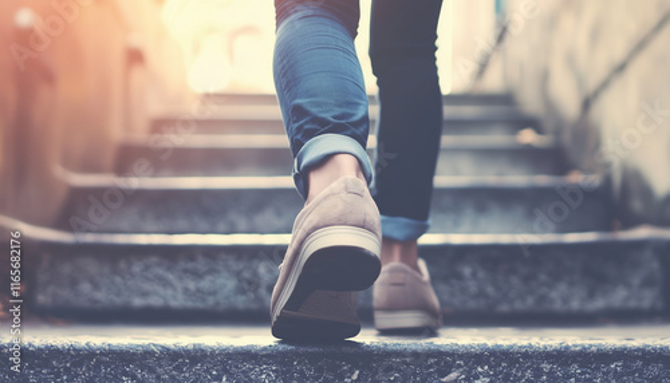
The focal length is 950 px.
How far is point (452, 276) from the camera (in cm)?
147.5
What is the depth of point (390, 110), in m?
1.185
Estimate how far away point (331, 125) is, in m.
1.022
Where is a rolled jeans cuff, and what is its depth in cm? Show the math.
Position in the image: (324, 151)
Endpoints: (294, 165), (363, 149)
Size in the image = √((363 − 294)² + (165 − 149)²) = 71 px
Physical size ≈ 7.6 cm
Depth = focal length × physical size ÷ size in the image = 950 × 7.6 ÷ 71 = 101.7 cm
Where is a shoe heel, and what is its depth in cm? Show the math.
Position in the image: (342, 259)
Endpoints: (306, 261), (378, 256)
Size in the image = √((378 − 306)² + (261 − 256)²) = 72 px
Physical size ≈ 7.4 cm
Depth = focal length × physical size ÷ size in the image = 950 × 7.4 ÷ 72 = 97.6 cm
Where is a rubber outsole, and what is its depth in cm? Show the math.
Position in the image: (327, 293)
Endpoints: (288, 339), (369, 247)
Size in the image = √((369 − 288)² + (339 − 247)²) = 123 px
Physical size ≈ 13.1 cm
Depth = focal length × physical size ÷ size in the image = 950 × 13.1 ÷ 123 = 101.2 cm
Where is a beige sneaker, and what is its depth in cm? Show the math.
Position in the image: (328, 264)
Endpoints: (302, 338), (359, 180)
Size in the image = √((359 − 302)² + (338 − 180)²) = 168 px
Physical size ≈ 17.5 cm
Depth = focal length × physical size ÷ size in the image = 950 × 17.5 ÷ 168 = 99.0 cm
